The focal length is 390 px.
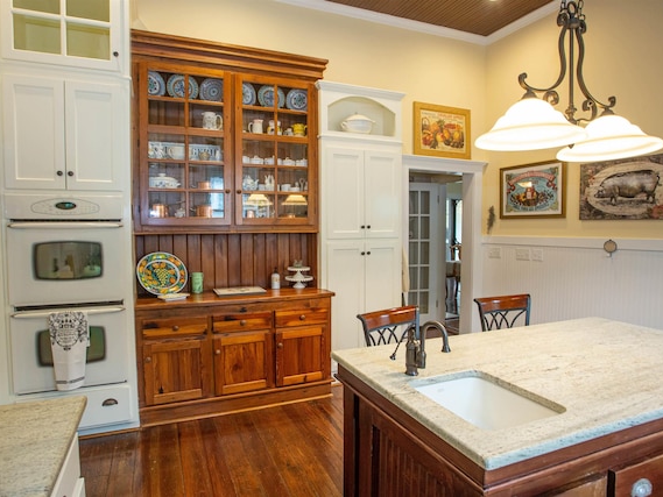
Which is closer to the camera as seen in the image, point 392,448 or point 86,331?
point 392,448

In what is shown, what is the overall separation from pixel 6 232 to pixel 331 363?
250 centimetres

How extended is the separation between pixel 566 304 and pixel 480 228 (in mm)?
1222

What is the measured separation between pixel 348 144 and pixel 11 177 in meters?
2.43

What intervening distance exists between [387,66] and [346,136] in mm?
1095

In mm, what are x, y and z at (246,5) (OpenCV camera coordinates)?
(-744, -2124, 3417)

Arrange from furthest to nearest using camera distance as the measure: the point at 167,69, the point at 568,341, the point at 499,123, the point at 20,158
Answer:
1. the point at 167,69
2. the point at 20,158
3. the point at 568,341
4. the point at 499,123

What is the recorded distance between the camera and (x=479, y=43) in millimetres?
4428

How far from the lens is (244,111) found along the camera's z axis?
323cm

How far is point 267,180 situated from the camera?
10.9 ft

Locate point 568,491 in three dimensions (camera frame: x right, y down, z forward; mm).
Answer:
(631, 650, 1064)

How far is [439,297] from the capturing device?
5.37 m

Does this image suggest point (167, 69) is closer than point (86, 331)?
No

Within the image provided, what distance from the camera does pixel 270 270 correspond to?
3.53m

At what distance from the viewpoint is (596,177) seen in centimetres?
339

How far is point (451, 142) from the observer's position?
431 cm

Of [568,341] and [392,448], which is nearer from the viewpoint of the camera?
[392,448]

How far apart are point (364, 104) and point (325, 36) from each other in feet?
2.33

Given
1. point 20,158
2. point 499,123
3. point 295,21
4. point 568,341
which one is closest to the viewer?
point 499,123

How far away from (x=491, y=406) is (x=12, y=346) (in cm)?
270

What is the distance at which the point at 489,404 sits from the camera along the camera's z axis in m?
1.46

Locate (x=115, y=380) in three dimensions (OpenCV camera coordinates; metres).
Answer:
(-1.44, 0.88, 2.60)

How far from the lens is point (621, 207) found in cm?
321
